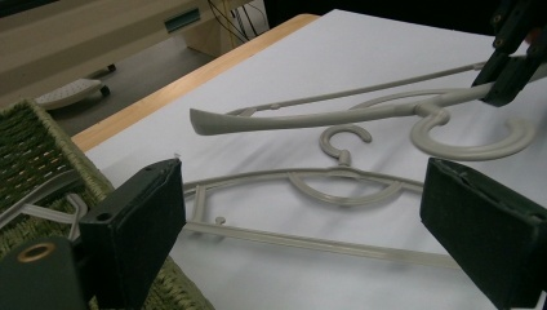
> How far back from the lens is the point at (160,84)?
Close to 1.748 m.
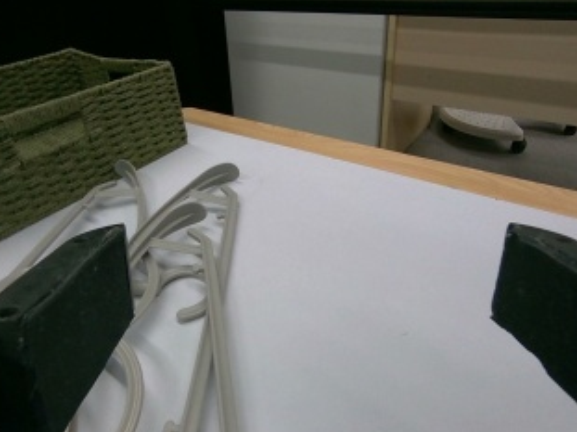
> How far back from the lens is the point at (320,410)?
Close to 0.254 m.
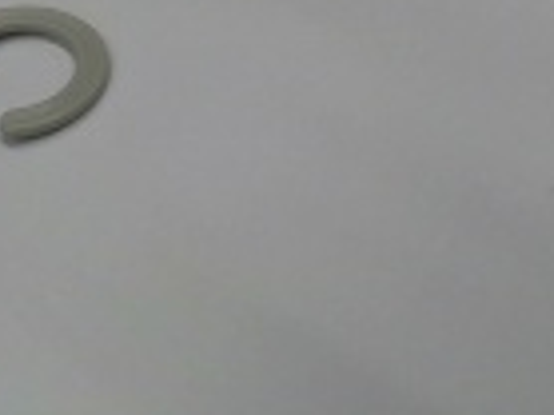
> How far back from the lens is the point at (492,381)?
Close to 0.226 m.
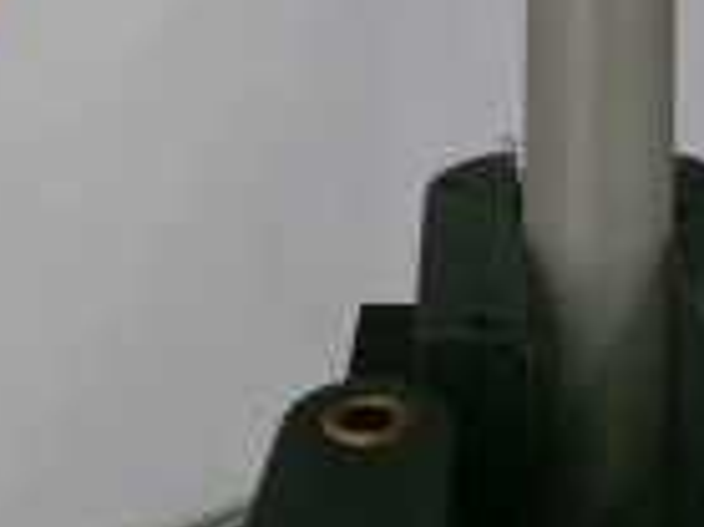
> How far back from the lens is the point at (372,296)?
Close to 0.350 m.
